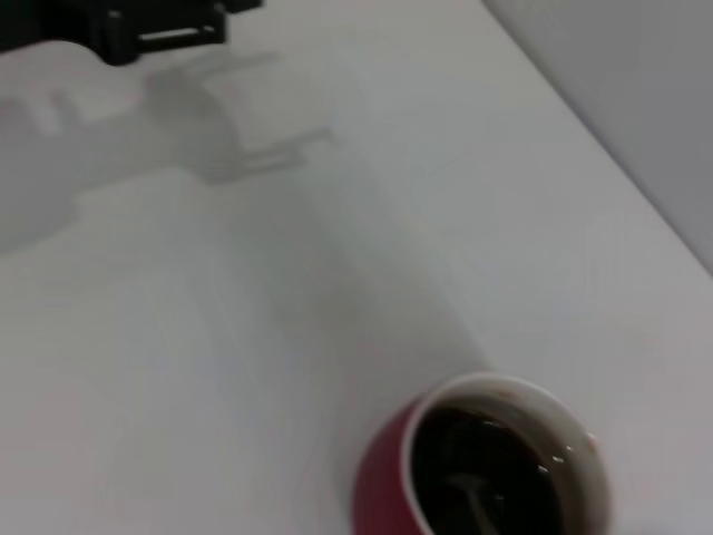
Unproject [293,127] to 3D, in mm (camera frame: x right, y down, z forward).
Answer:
(-43, -86, 412)

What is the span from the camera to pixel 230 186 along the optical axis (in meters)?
0.381

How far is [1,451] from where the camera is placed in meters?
0.290

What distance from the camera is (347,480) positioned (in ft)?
1.018

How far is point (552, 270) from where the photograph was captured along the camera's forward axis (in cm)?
39.4

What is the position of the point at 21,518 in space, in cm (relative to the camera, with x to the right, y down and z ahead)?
(-14.0, 10.2, 27.8)

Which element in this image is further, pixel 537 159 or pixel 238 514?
pixel 537 159

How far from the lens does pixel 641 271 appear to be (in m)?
0.406

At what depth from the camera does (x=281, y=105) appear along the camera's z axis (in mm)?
419

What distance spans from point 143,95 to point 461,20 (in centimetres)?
23.5

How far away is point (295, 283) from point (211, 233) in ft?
0.176

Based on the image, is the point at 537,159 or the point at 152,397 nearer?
the point at 152,397

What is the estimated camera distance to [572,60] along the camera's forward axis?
454 mm

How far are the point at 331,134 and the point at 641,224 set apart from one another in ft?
0.659

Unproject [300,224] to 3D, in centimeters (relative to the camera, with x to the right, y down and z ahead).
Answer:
(-3.6, -2.5, 37.7)

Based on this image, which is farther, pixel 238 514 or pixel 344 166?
pixel 344 166

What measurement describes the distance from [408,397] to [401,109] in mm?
195

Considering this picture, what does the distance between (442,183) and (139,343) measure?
0.199 m

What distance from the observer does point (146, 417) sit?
308 millimetres

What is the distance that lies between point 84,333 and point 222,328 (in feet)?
0.209

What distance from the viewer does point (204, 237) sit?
36.1cm
